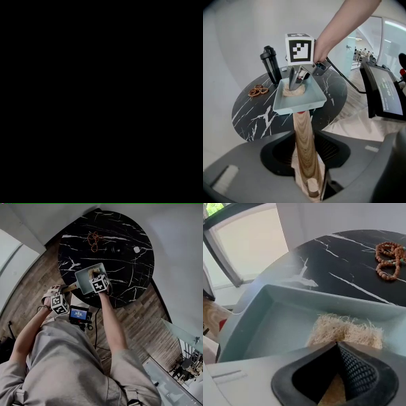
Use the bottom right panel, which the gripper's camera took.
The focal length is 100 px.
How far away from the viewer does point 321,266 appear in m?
0.206

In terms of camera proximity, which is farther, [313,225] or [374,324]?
[313,225]

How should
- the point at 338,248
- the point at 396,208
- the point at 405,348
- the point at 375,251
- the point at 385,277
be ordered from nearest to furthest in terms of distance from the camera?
the point at 405,348 → the point at 385,277 → the point at 375,251 → the point at 338,248 → the point at 396,208

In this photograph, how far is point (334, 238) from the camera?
27.4 cm

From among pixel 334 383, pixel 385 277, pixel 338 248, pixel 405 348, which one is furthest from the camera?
pixel 338 248

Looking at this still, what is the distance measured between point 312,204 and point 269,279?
1.581 feet

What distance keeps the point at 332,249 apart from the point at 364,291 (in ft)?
0.512

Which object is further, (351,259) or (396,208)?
(396,208)

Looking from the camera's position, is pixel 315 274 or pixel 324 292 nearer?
pixel 324 292

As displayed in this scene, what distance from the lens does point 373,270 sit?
165 mm

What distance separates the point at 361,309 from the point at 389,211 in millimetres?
691

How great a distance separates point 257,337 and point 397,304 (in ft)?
0.698

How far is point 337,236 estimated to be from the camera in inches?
10.87

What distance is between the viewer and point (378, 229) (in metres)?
0.415

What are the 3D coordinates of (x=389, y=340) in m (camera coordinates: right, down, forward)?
(0.095, 0.046, 0.092)

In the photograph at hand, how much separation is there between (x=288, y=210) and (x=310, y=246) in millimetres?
365

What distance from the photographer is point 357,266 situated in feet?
0.594

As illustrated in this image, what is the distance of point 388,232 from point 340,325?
427 millimetres

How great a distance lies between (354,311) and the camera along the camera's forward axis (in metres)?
0.119

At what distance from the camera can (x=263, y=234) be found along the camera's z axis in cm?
86.0

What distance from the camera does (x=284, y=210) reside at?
16.82 inches

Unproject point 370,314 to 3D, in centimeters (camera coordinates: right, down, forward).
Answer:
(7.9, 1.4, 10.7)

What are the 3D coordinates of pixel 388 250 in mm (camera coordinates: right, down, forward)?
(205, -137, 180)
